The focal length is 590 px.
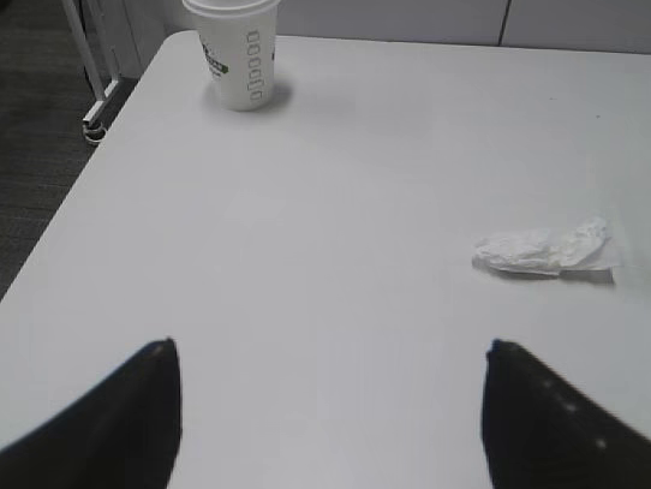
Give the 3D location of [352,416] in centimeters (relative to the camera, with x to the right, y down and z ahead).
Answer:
(1.7, 10.7, 37.3)

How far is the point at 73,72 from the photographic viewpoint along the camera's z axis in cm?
200.4

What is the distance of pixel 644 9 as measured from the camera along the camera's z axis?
25.12 inches

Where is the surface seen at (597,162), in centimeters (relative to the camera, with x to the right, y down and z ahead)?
(24.8, -7.5, 54.1)

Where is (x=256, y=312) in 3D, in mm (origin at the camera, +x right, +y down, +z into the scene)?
(-50, 49, 425)

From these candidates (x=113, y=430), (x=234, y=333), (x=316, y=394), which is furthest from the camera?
(x=234, y=333)

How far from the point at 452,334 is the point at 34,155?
162.1 centimetres

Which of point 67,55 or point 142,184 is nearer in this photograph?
point 142,184

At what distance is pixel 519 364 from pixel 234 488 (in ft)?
0.916

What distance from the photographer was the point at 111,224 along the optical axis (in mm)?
485

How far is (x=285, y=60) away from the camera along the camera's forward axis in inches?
25.97

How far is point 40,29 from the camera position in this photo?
2.206 m

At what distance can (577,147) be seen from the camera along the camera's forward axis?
556mm

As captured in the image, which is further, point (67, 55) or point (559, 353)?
point (67, 55)

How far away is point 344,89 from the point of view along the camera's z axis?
24.52 inches

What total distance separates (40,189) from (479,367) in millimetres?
1513

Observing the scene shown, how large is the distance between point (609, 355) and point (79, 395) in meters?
0.350

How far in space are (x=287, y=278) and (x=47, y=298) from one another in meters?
0.175

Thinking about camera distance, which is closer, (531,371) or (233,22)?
(531,371)

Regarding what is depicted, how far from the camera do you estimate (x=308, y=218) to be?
0.492m

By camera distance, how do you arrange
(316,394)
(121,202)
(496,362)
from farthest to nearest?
(121,202) → (316,394) → (496,362)

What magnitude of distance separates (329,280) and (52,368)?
199mm

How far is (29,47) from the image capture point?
6.948ft
